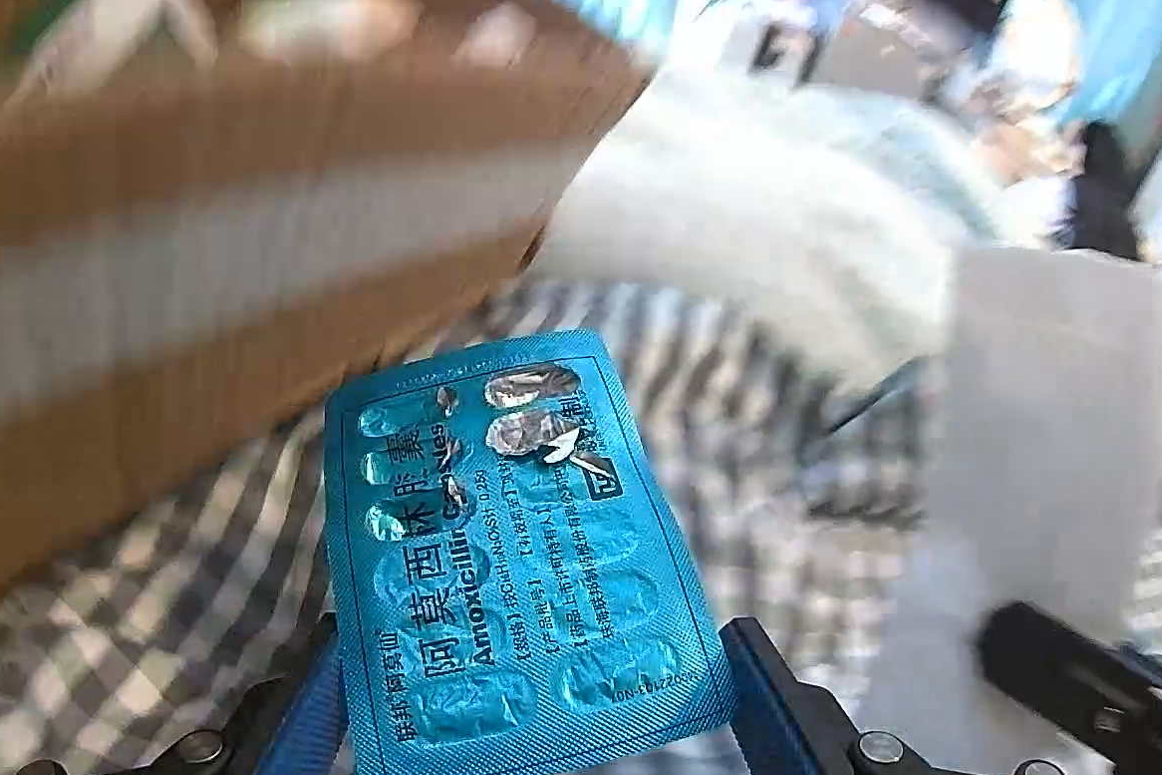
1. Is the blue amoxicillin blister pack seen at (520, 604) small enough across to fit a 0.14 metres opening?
Yes
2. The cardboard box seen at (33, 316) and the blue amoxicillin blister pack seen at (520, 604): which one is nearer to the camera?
The cardboard box
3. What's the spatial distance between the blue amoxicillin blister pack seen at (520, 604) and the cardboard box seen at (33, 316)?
~9.6 centimetres
